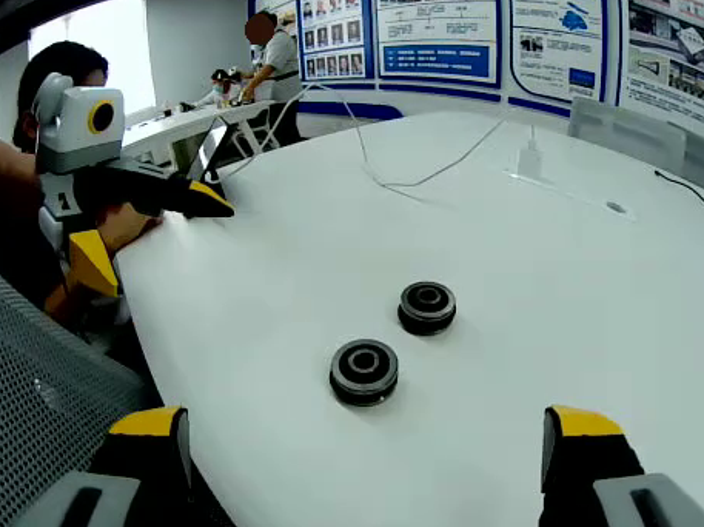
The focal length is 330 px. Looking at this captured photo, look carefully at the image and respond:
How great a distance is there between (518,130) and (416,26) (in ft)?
6.114

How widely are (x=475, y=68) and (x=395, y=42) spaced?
0.765 meters

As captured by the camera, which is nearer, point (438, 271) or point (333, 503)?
point (333, 503)

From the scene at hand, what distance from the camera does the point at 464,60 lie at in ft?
6.371

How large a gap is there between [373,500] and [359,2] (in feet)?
10.644

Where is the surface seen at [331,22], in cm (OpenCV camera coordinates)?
(-22.5, -236.4, 257.3)

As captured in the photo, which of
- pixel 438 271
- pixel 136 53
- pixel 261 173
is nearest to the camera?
pixel 438 271

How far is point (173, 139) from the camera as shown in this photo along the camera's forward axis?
5.114 ft

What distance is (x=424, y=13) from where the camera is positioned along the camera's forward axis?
192.1 cm

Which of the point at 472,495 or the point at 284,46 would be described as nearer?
the point at 472,495

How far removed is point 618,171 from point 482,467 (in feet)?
2.526

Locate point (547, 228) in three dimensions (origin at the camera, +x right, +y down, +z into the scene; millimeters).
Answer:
(241, -43, 351)

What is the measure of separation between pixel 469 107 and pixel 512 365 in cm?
242.4

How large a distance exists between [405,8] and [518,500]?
2884 millimetres

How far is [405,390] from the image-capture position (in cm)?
19.4

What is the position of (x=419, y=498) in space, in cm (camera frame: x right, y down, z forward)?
(3.3, 12.1, 13.4)

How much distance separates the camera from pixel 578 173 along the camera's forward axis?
0.529 m

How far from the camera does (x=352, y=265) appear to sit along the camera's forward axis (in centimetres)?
31.3

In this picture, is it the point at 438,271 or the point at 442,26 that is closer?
the point at 438,271

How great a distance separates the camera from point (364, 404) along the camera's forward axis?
0.185 meters

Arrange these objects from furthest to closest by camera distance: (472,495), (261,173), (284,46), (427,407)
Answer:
1. (284,46)
2. (261,173)
3. (427,407)
4. (472,495)

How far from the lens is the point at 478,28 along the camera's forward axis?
171.8 cm

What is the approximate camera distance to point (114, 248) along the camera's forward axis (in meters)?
0.379
